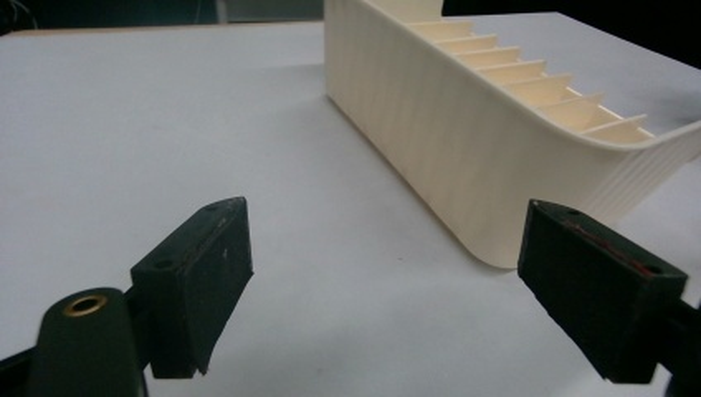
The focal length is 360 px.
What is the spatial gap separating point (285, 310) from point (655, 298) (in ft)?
0.652

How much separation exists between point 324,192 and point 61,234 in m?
0.194

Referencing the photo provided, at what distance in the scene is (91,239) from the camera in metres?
0.246

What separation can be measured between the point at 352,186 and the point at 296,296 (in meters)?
0.125

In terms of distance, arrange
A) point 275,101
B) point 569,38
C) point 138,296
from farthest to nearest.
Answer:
point 569,38 > point 275,101 > point 138,296

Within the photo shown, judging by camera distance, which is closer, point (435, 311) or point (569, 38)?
point (435, 311)

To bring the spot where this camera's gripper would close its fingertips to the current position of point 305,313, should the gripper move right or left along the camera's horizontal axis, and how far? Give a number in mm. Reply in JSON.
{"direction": "left", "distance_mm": 39}

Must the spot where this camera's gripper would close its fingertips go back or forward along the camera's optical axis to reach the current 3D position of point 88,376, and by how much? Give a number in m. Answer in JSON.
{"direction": "back", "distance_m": 0.063}

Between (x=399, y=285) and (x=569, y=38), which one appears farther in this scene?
(x=569, y=38)

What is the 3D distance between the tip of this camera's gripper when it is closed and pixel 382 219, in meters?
0.193

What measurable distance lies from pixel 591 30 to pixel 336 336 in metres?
1.004

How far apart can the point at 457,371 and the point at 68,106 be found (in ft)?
1.400

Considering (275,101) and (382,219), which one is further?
(275,101)

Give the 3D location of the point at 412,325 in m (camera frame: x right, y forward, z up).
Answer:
(0.041, 0.238, -0.084)

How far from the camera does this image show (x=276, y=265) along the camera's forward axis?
0.257 metres

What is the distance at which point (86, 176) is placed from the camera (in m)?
0.292

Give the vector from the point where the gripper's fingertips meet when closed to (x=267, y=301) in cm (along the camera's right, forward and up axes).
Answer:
(-6.4, 11.9, -5.9)

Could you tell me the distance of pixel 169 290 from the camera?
0.226 feet

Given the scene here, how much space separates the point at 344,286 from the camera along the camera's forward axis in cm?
25.2

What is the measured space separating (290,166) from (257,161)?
0.032m

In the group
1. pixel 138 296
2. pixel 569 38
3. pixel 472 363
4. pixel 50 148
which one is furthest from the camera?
pixel 569 38

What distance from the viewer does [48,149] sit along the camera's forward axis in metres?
0.309

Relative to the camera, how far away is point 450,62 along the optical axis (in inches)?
9.30

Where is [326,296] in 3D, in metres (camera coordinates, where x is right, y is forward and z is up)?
(-0.017, 0.245, -0.067)

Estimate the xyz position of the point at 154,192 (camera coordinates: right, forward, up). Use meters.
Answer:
(-0.158, 0.288, 0.005)

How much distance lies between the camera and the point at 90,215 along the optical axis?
26.1cm

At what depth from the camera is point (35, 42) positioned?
451mm
